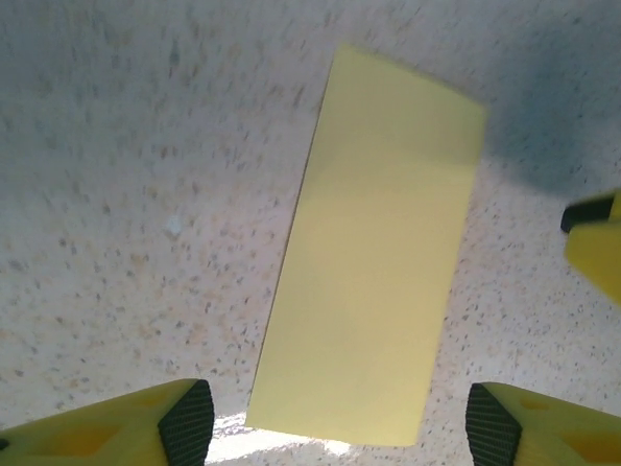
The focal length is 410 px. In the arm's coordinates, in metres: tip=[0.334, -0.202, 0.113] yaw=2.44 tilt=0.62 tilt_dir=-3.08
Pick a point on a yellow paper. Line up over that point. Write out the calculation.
Yellow paper: at (344, 375)
Where the gripper would land: (237, 313)
Gap right in the image ≈ 0.055 m
Gap up in the image ≈ -0.037 m
Image right, in the arm's axes = (cos(yaw), sin(yaw)) = (cos(2.44), sin(2.44)) = (-0.764, 0.645)
Image up, in the arm's axes = (-sin(yaw), cos(yaw)) = (-0.645, -0.764)
Move = gap right · image right + gap up · image up = 0.055 · (-0.764, 0.645) + (-0.037) · (-0.645, -0.764) = (-0.018, 0.064) m
New position = tip + move = (0.334, -0.202) + (-0.018, 0.064) = (0.316, -0.138) m
Length of the move = √((-0.018)² + 0.064²) = 0.066 m
Lined up to begin with (within 0.02 m)? 0.066 ≥ 0.02, so no
